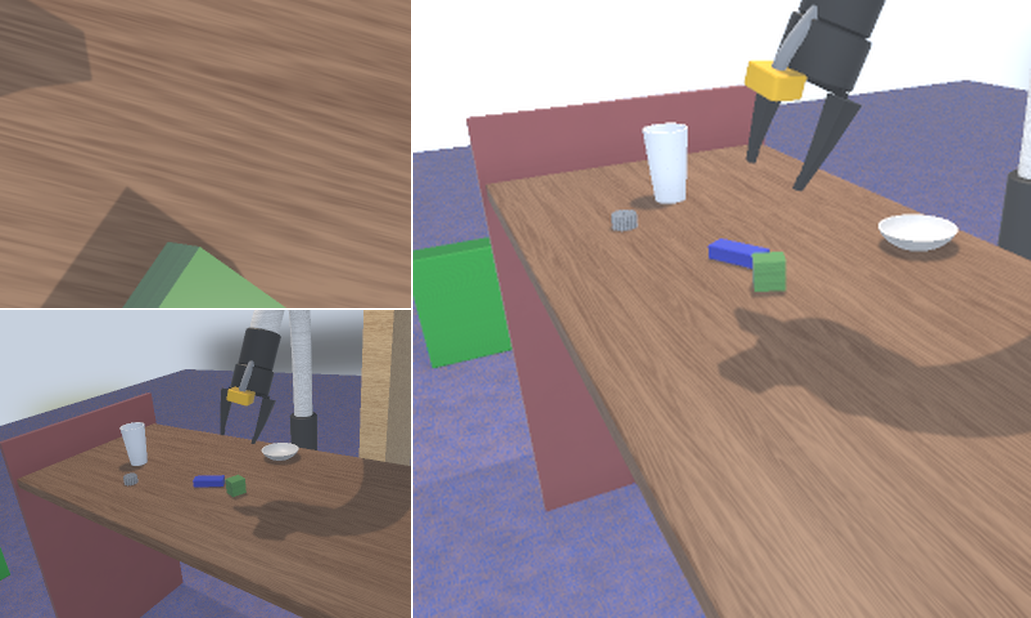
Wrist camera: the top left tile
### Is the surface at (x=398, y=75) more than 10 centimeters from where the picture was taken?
yes

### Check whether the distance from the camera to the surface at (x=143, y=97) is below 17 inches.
yes

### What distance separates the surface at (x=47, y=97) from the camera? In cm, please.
roughly 22.3 centimeters

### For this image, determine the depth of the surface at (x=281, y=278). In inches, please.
roughly 9.1 inches

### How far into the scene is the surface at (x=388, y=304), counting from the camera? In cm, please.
roughly 23.7 centimeters

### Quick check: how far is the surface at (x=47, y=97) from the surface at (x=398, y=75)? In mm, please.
roughly 85 millimeters

